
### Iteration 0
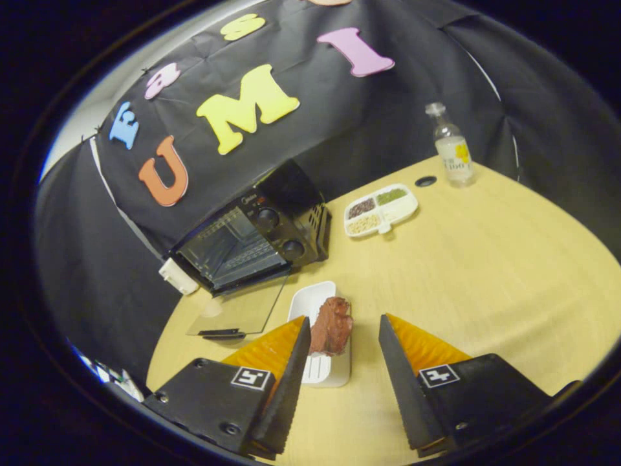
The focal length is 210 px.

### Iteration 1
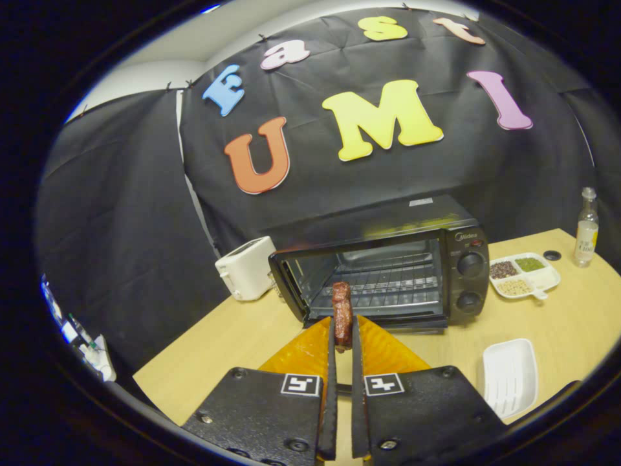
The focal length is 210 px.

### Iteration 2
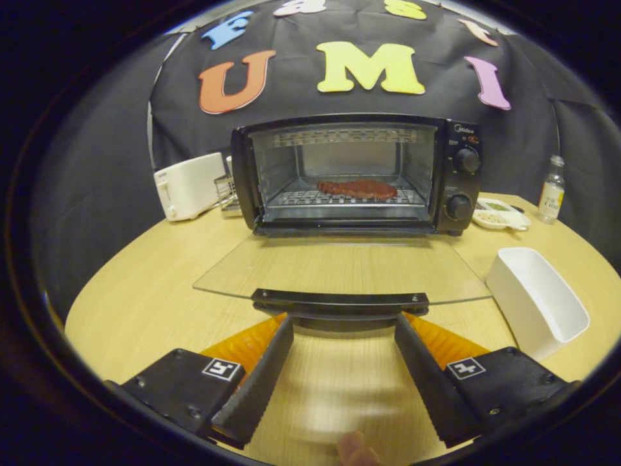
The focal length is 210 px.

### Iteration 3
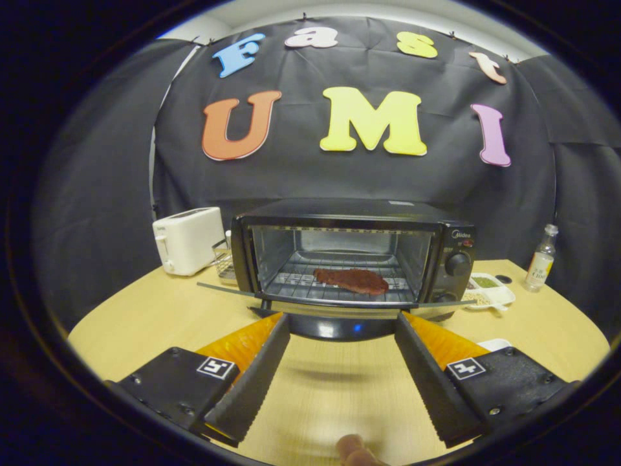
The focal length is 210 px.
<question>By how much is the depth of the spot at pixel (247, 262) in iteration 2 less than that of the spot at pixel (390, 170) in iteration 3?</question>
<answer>0.337 m</answer>
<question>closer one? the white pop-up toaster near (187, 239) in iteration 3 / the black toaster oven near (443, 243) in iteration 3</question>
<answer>The black toaster oven</answer>
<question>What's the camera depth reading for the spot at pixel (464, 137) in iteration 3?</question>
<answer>0.519 m</answer>
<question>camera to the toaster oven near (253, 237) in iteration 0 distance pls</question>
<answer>0.632 m</answer>
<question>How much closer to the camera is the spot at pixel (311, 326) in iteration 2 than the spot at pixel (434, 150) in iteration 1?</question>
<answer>0.362 m</answer>
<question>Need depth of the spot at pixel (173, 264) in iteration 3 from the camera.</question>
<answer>0.473 m</answer>
